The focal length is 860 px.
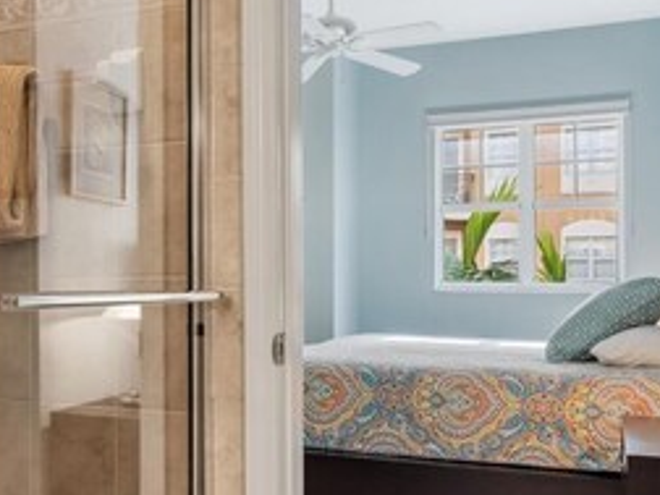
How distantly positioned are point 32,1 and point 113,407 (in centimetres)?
60

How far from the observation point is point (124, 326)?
1.30 m

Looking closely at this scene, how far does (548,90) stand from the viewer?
5920 millimetres

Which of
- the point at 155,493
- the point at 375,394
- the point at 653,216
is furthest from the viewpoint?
the point at 653,216

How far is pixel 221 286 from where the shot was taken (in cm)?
142

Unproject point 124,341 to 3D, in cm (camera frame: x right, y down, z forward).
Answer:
(-32, 15, 130)

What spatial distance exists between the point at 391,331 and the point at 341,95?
67.4 inches

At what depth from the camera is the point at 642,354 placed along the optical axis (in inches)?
129

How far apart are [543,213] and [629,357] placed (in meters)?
2.87

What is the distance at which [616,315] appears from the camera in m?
3.54

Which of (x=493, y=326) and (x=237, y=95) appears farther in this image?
(x=493, y=326)

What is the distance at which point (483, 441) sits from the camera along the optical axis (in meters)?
3.11

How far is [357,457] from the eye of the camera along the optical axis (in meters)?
3.25

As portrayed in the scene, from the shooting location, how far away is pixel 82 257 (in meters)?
1.23

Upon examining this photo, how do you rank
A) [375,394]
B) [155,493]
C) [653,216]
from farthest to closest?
[653,216]
[375,394]
[155,493]

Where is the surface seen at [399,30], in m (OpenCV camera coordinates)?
(0.32, -1.04, 4.28)

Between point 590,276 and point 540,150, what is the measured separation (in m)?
0.93

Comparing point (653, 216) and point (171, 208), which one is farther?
point (653, 216)

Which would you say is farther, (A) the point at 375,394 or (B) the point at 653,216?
(B) the point at 653,216

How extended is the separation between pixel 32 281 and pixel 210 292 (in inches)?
14.3

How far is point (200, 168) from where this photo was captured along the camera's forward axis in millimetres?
1444

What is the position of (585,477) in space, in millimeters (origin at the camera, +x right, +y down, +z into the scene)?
(885, 812, 3015)
